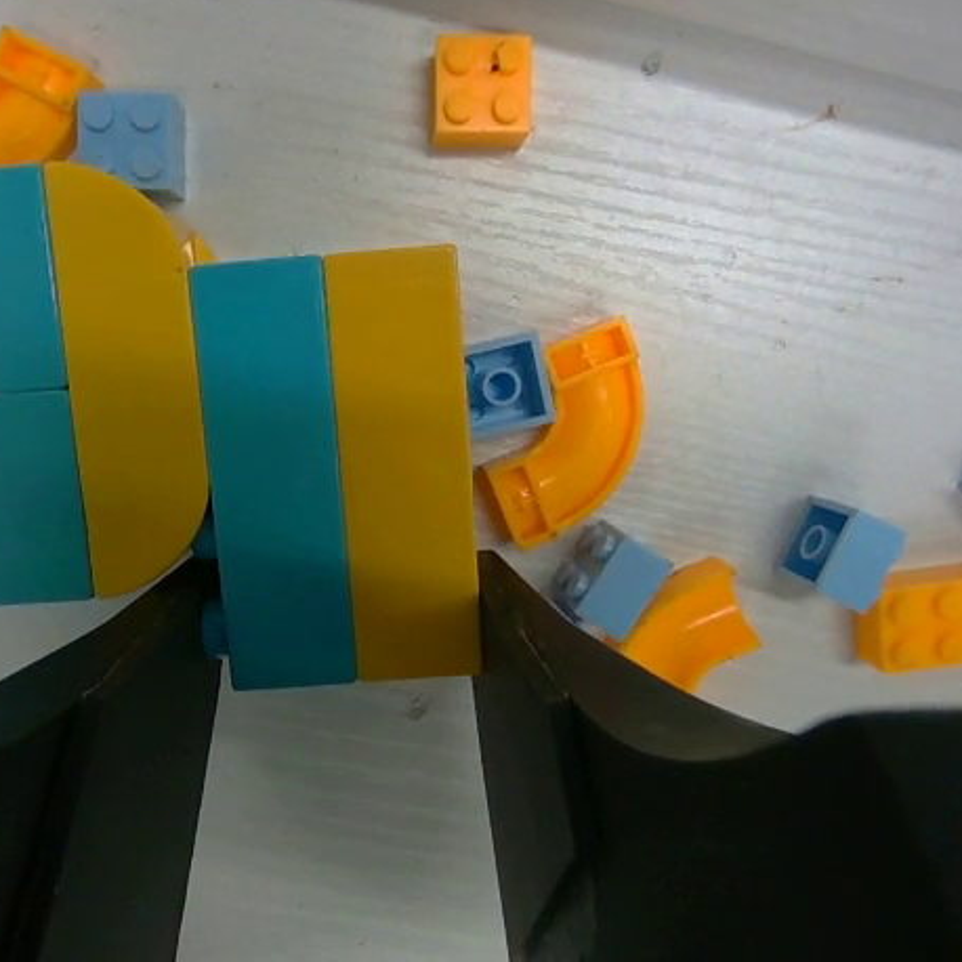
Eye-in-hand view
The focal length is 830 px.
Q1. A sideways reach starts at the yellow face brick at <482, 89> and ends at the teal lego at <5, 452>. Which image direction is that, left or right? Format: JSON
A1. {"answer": "left"}

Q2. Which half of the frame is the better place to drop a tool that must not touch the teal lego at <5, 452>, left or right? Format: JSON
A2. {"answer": "right"}

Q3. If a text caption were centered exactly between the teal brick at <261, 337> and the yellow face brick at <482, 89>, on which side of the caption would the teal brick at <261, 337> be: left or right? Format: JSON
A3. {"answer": "left"}

